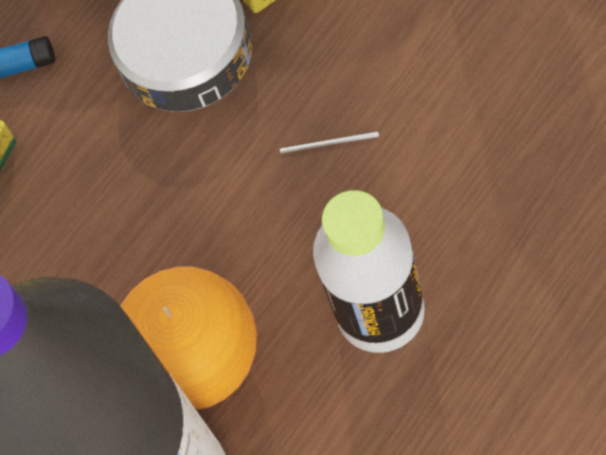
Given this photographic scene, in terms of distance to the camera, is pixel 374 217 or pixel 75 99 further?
pixel 75 99

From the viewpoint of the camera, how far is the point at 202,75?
0.929 m

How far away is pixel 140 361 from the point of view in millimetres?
643

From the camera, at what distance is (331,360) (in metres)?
0.879

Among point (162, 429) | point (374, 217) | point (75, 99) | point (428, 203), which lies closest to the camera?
point (162, 429)

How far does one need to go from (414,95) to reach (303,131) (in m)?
0.070

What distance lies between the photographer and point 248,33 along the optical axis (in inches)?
37.61

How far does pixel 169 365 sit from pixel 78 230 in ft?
0.492

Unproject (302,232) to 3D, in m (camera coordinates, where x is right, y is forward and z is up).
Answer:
(0.000, 0.914, -0.003)

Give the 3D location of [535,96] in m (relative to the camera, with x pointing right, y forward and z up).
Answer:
(0.138, 0.927, 0.078)

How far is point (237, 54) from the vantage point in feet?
3.077

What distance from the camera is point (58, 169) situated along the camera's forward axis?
37.68 inches

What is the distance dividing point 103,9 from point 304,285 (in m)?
0.238

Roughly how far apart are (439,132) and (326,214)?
6.86 inches

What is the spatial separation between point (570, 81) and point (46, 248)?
1.076 ft

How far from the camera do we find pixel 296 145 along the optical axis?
3.079ft

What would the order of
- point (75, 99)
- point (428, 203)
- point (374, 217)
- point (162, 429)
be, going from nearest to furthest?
point (162, 429), point (374, 217), point (428, 203), point (75, 99)

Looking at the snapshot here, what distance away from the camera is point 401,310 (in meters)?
0.834

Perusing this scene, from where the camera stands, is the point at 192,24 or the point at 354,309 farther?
the point at 192,24

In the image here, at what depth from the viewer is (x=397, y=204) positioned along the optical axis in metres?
0.912

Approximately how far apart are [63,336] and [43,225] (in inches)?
13.46

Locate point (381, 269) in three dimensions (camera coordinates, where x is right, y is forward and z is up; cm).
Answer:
(4.0, 78.9, -2.1)

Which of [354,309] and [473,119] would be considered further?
[473,119]
